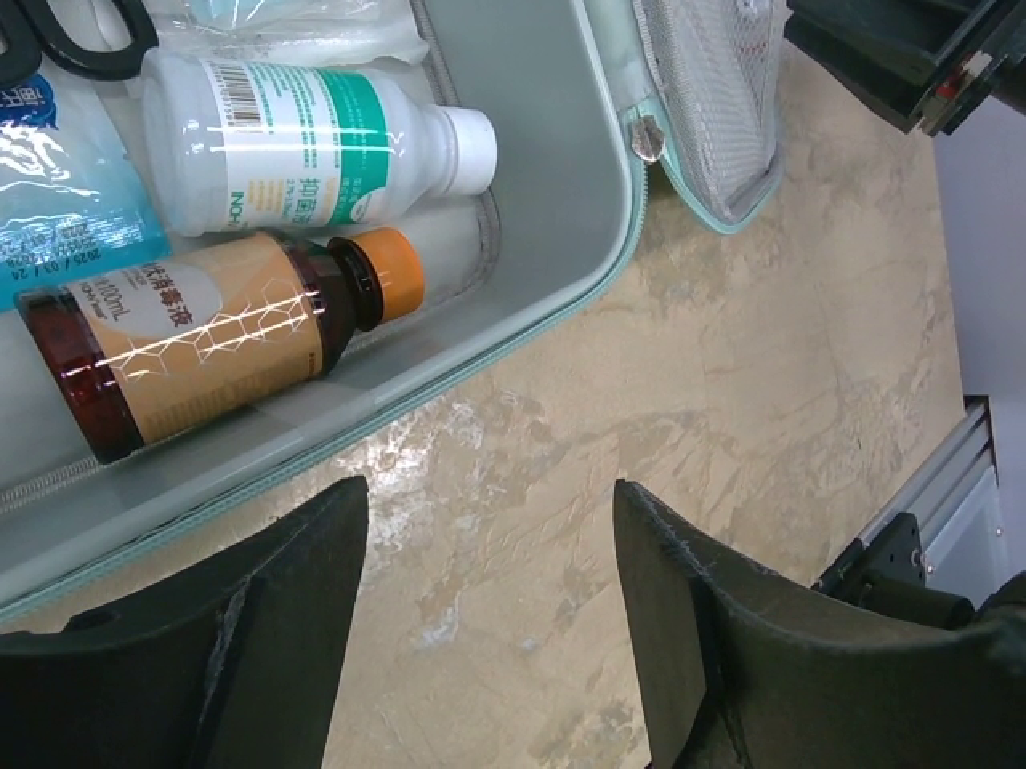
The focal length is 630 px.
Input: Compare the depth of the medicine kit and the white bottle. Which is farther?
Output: the medicine kit
